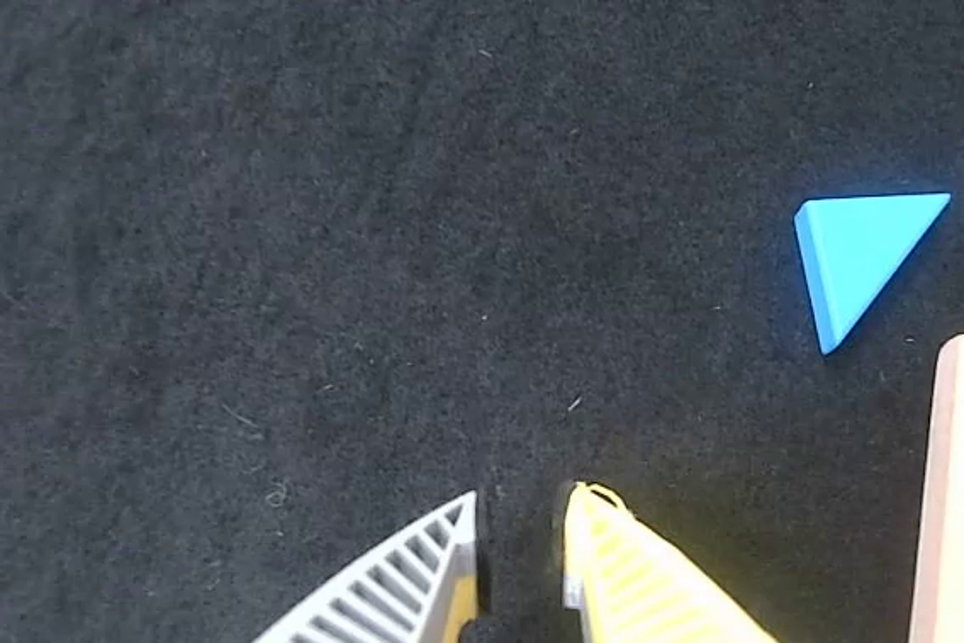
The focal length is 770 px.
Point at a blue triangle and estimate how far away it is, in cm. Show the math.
Location: (863, 253)
Endpoints: (799, 207), (891, 277)
Size in the image = √((891 - 799)² + (277 - 207)²) = 116 px
True size ≈ 2.5 cm
Depth = focal length × true size / size in the image = 770 × 2.5 / 116 = 16.6 cm
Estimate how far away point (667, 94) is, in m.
0.19
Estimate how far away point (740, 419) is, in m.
0.16
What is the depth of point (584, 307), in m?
0.17
